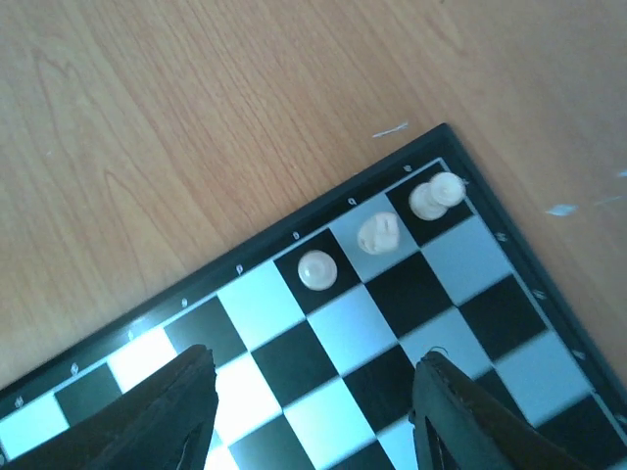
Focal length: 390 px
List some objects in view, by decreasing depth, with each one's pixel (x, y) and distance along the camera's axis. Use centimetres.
black and white chessboard: [316, 326], 18.1 cm
white chess piece: [317, 270], 17.9 cm
white chess piece: [421, 203], 17.4 cm
white chess piece: [447, 189], 15.4 cm
white chess piece: [379, 234], 14.7 cm

